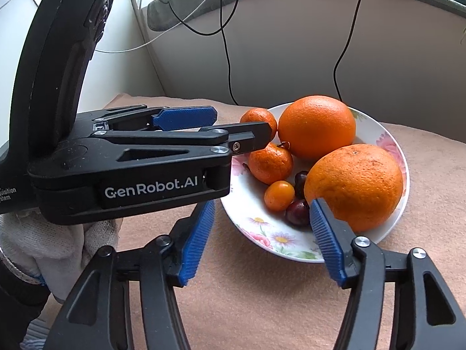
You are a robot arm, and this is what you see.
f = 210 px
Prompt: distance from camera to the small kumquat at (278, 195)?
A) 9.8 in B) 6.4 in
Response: B) 6.4 in

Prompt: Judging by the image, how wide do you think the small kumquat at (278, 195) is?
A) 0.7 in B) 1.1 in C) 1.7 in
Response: B) 1.1 in

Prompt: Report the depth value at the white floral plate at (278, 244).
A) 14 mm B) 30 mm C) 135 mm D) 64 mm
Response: C) 135 mm

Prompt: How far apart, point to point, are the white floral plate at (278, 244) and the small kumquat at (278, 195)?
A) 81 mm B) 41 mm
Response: B) 41 mm

